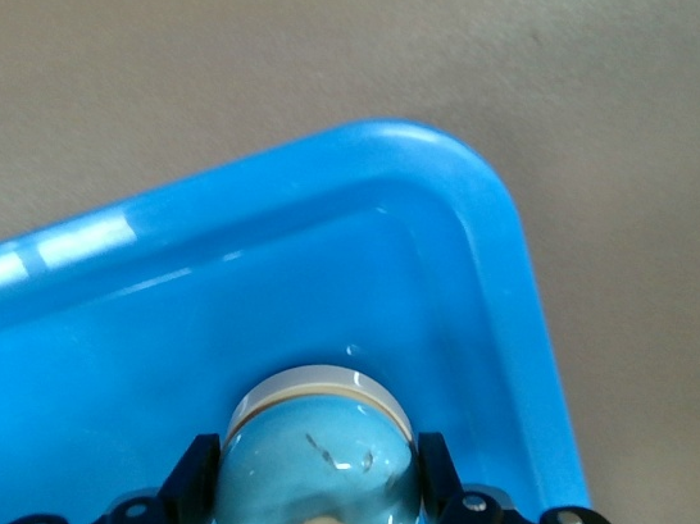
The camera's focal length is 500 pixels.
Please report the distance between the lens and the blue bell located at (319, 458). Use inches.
4.8 inches
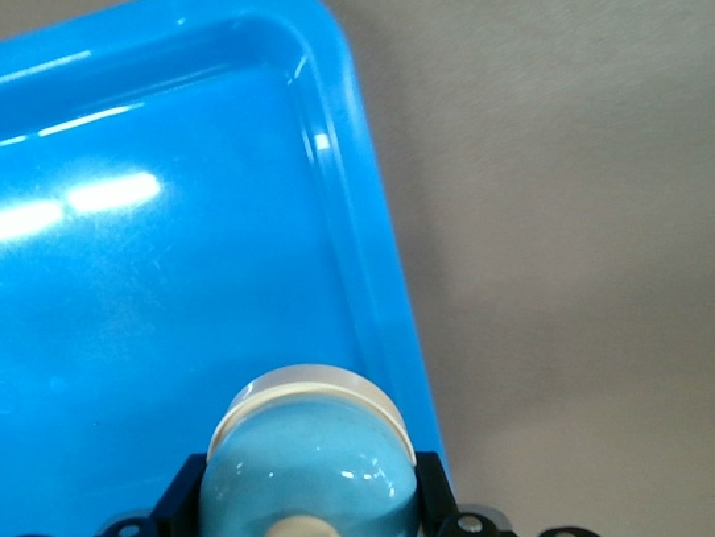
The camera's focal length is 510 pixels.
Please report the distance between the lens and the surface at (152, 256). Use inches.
8.5 inches
